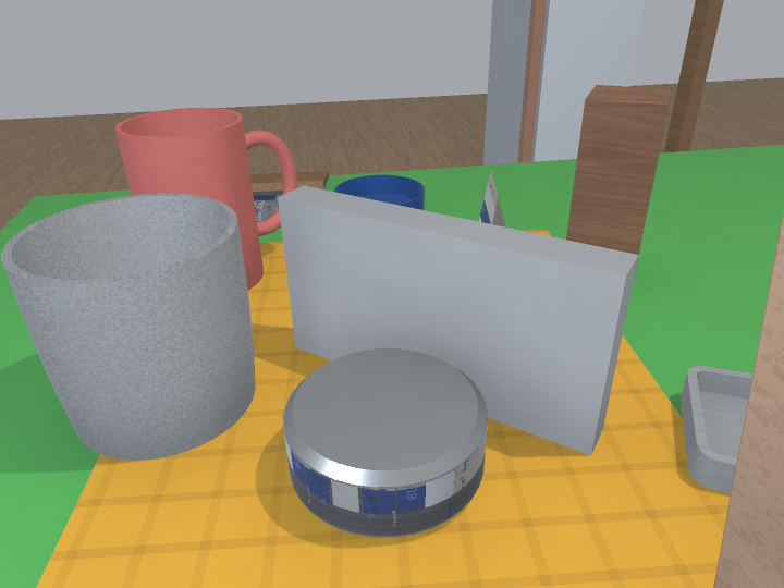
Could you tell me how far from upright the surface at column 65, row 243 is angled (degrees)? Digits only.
0
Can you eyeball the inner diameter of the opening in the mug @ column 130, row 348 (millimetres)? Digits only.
89
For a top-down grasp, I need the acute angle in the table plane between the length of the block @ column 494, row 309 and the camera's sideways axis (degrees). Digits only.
31
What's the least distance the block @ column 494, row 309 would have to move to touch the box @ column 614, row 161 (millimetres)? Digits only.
145
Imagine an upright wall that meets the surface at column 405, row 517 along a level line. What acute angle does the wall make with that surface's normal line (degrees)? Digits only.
90
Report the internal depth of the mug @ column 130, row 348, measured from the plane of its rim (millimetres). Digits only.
84
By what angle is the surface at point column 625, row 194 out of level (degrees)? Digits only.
90
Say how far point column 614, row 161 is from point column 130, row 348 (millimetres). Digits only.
296
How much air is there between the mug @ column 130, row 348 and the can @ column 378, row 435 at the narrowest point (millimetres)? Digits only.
33
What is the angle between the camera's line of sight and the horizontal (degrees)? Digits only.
30
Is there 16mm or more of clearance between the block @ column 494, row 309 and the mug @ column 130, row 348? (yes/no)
yes
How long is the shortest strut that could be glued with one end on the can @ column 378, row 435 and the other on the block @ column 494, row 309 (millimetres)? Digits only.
7
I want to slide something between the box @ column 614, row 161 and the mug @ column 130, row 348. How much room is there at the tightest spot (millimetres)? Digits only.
220
